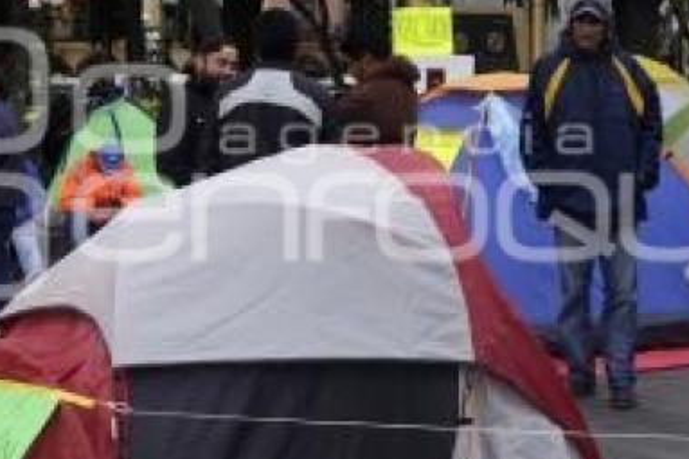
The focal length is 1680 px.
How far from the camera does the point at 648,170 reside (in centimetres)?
841

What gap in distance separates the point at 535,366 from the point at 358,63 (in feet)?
10.2

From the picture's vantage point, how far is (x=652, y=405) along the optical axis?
865 centimetres

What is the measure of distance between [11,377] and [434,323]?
1.44m

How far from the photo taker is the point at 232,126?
7725 millimetres

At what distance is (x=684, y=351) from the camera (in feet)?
33.1

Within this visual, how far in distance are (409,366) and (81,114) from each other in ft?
26.8

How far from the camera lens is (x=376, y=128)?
27.5 feet

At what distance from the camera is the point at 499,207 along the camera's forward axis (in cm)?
1007

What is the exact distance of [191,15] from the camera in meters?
28.9

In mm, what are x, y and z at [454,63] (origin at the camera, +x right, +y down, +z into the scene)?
(845, -1277, 12951)

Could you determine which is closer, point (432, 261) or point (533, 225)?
point (432, 261)

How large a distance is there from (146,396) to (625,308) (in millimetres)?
3733

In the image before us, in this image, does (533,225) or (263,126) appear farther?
(533,225)

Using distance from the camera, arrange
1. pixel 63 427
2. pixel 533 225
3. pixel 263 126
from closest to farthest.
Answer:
pixel 63 427 → pixel 263 126 → pixel 533 225

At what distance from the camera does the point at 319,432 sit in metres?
5.63

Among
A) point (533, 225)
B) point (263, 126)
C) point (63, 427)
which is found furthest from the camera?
point (533, 225)

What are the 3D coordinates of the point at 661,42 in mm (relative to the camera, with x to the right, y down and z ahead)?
(5291, -3135, 28242)

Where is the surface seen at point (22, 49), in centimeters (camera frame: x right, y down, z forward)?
(-402, -224, 2071)

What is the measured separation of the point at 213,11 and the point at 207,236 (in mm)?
23061

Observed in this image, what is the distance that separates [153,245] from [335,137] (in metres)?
2.54

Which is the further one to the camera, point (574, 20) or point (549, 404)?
point (574, 20)

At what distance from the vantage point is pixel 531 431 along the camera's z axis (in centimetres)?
598
